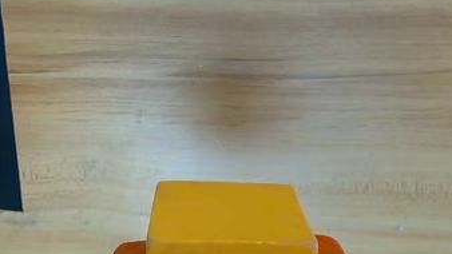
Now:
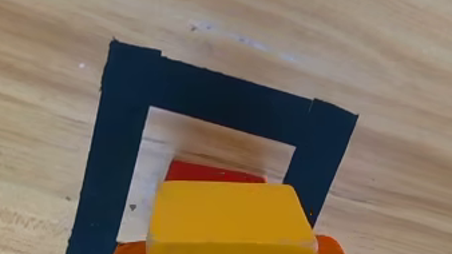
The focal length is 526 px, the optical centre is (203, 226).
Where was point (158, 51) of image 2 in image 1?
out of view
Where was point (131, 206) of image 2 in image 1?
out of view
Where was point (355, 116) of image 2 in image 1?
out of view
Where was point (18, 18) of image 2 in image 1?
out of view
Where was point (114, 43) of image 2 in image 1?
out of view
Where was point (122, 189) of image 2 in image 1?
out of view
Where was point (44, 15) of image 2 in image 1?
out of view
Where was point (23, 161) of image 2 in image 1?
out of view
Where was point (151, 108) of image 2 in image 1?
out of view
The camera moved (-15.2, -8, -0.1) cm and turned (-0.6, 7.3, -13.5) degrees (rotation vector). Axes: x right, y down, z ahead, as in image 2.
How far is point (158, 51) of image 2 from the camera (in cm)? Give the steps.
Same point in image 1: out of view, so can't triangulate
Depth by eye ≈ 20.4 cm
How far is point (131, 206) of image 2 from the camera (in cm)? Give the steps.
Same point in image 1: out of view, so can't triangulate
Depth by eye ≈ 22.9 cm
